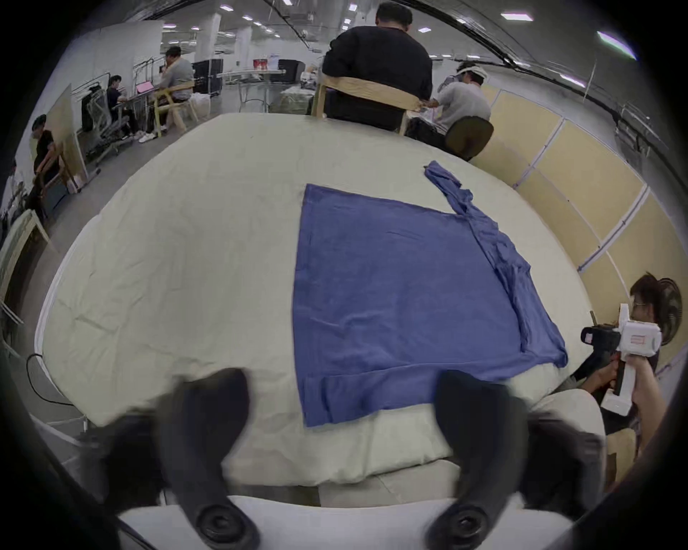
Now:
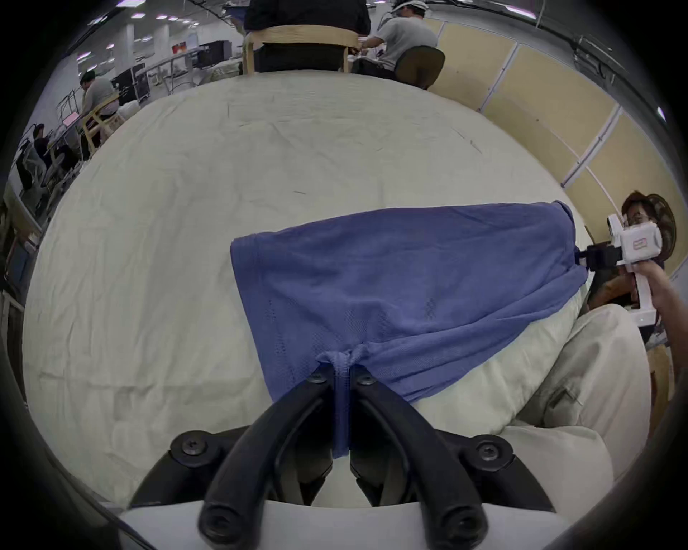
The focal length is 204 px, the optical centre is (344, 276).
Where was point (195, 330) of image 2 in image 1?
[260, 336]
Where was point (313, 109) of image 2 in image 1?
[363, 186]
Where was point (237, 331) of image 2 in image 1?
[286, 344]
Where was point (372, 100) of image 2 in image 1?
[413, 179]
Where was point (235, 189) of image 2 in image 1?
[298, 251]
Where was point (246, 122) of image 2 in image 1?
[311, 186]
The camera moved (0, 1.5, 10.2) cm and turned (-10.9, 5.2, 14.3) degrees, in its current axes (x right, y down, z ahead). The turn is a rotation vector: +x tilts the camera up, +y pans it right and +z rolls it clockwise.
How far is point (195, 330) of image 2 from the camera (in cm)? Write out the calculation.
Match in image 1: (260, 336)
Lens distortion: too large to triangulate
Depth ~ 10.6 cm
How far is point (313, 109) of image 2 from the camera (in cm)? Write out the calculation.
Match in image 1: (363, 186)
Lens distortion: too large to triangulate
Depth ~ 27.8 cm
